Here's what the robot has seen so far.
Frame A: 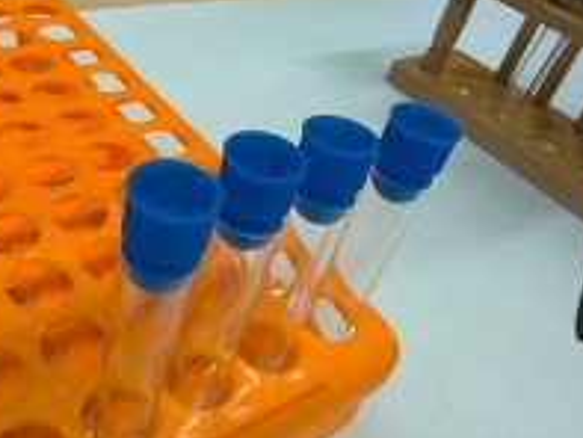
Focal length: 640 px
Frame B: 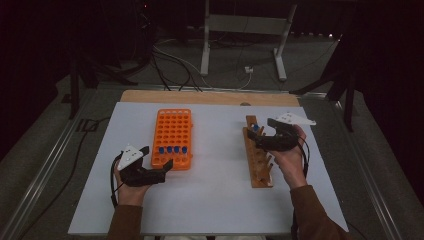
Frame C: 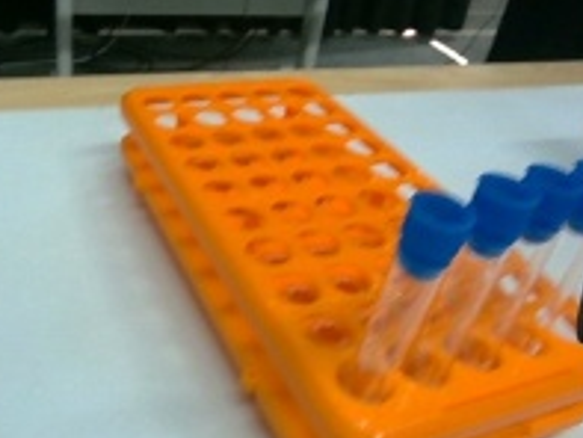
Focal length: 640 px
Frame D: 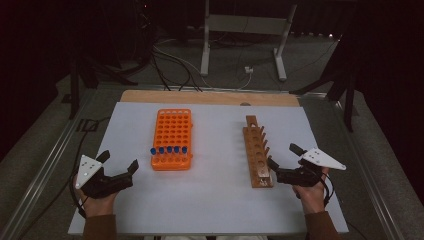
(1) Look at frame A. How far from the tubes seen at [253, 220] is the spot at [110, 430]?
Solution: 2.4 in
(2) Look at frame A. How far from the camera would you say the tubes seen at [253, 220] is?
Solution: 4.8 in
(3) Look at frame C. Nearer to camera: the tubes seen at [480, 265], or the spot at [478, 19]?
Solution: the tubes seen at [480, 265]
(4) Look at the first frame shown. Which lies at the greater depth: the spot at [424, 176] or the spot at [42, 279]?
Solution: the spot at [42, 279]
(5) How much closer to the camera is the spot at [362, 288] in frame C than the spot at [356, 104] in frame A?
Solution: 5.5 in
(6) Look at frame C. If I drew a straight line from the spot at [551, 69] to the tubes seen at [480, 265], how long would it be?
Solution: 23.8 in
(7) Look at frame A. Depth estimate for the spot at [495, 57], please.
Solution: 19.8 in
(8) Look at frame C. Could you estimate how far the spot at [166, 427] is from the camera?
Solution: 9.3 in
